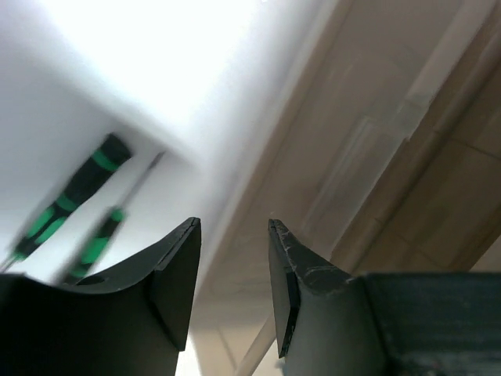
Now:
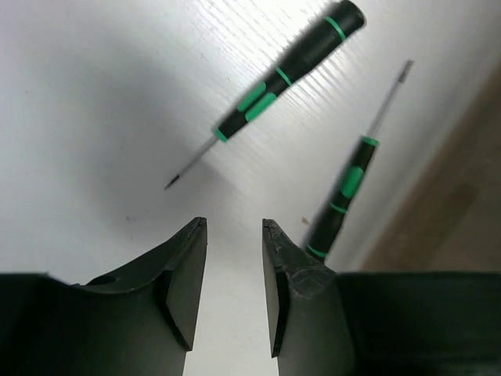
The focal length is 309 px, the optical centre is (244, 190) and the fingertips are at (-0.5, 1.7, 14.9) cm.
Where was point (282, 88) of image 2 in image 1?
[68, 213]
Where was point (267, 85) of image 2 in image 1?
[56, 212]
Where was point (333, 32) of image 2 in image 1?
[97, 167]
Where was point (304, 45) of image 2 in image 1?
[75, 179]
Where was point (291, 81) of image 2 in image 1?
[76, 207]
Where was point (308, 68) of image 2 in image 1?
[90, 194]
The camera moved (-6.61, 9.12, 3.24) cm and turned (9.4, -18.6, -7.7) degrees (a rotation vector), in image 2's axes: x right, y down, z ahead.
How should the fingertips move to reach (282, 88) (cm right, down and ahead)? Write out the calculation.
Same point in image 1: (68, 213)
Lens distortion: small
With the camera's turn undone = (68, 213) rotated by (-9.4, 18.6, 7.7) degrees = (177, 244)
Parallax in y = 244 - 88 = 156 px
Pixels from centre = 244 - 190 = 54 px
Depth = (focal length * move down - pixels from centre * move ahead) / parallax = (309 * 9.12 - 54 * 3.24) / 156 = (2818.08 - 174.96) / 156 = 2643.12 / 156 = 16.9 cm
Right of the camera = (x - centre x) * depth / focal length = (282 - 244) * 16.9 / 309 = 2.1 cm
Down from the camera = (y - centre y) * depth / focal length = (88 - 190) * 16.9 / 309 = -5.6 cm
Offset = (right, down, depth) - fingertips = (2.1, -5.6, 16.9) - (-0.5, 1.7, 14.9) = (2.6, -7.3, 2.0) cm
Would the fingertips close on that exact spot? no
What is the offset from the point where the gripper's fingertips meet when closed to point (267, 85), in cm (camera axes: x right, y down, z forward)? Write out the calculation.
Same point in image 1: (56, 212)
Lens distortion: small
With the camera's turn undone = (56, 212) rotated by (-9.4, 18.6, 7.7) degrees = (168, 242)
Parallax in y = 242 - 85 = 157 px
Pixels from centre = 242 - 190 = 52 px
Depth = (focal length * move down - pixels from centre * move ahead) / parallax = (309 * 9.12 - 52 * 3.24) / 157 = (2818.08 - 168.48) / 157 = 2649.6 / 157 = 16.9 cm
Right of the camera = (x - centre x) * depth / focal length = (267 - 244) * 16.9 / 309 = 1.3 cm
Down from the camera = (y - centre y) * depth / focal length = (85 - 190) * 16.9 / 309 = -5.7 cm
Offset = (right, down, depth) - fingertips = (1.3, -5.7, 16.9) - (-0.5, 1.7, 14.9) = (1.8, -7.4, 2.0) cm
Would the fingertips close on that exact spot? no
